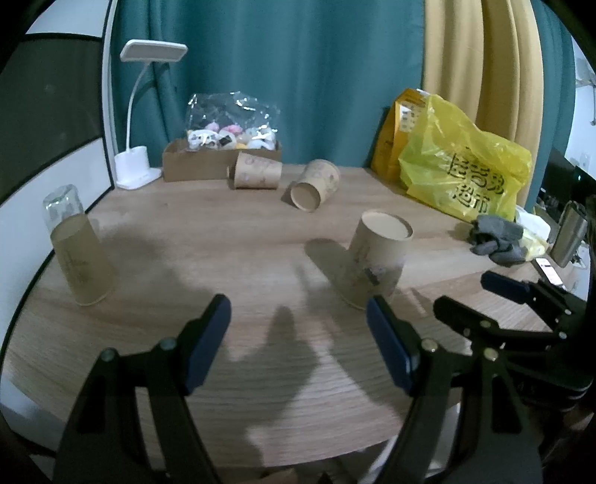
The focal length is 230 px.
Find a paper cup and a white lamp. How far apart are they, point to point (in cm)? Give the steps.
Paper cup: pixel (317, 182), depth ~ 34.6 cm
White lamp: pixel (133, 172), depth ~ 40.0 cm
Difference across the image ~ 40.3 cm
Depth difference = 40.0 - 34.6 = 5.4 cm
Straight-line distance = sqrt(difference across the image**2 + depth difference**2) = sqrt(40.3**2 + 5.4**2) = 40.7 cm
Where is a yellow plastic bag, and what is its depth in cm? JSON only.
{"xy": [466, 172], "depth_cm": 38.8}
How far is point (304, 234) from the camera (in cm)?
31.6
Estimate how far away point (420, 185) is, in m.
0.429
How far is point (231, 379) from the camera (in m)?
0.148
